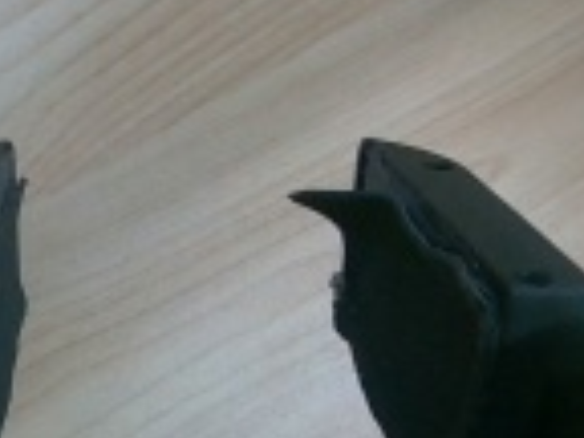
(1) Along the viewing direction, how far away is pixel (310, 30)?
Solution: 223 mm.
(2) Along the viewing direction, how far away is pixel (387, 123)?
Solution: 226 mm.
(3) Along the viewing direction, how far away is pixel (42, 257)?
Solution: 191 mm.
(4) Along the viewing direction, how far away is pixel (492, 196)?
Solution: 102 mm.
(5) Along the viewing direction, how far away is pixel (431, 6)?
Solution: 236 mm.
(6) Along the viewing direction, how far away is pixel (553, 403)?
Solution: 87 mm.
